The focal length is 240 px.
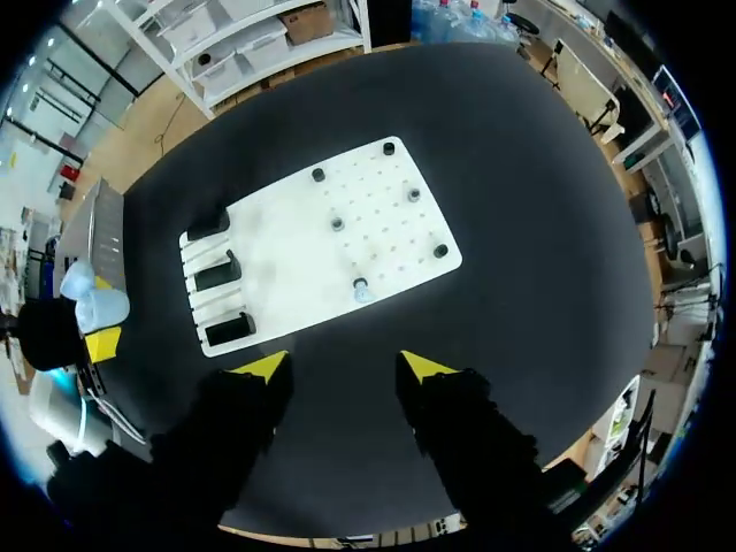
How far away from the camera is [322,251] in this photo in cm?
23.2

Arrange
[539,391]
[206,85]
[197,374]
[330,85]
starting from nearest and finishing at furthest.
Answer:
[539,391], [197,374], [330,85], [206,85]

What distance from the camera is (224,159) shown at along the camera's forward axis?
272mm

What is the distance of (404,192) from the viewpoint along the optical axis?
23.2 cm

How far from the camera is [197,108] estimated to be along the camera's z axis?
1283mm

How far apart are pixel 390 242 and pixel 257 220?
0.467ft

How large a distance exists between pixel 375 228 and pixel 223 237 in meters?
0.169

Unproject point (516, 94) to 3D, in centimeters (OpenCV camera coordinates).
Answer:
(25.8, -27.5, 24.3)

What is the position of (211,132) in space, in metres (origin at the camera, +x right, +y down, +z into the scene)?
(-0.220, -0.210, 0.286)

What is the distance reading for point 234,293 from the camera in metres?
0.237

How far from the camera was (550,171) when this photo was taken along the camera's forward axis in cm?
22.2

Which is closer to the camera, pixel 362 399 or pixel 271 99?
pixel 362 399

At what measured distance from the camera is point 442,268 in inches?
8.57

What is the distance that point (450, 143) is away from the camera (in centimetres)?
24.1

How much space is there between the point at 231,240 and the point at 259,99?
0.755 feet

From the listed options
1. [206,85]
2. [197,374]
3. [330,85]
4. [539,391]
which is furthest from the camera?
[206,85]

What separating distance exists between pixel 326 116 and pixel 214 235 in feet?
0.653

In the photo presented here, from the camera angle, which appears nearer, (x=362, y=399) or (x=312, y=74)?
(x=362, y=399)

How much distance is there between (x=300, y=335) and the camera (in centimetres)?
22.9

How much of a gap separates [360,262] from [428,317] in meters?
0.083

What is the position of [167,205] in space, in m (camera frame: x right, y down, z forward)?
(-0.278, -0.095, 0.277)

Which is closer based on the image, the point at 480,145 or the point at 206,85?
the point at 480,145

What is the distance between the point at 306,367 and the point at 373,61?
42.8 cm
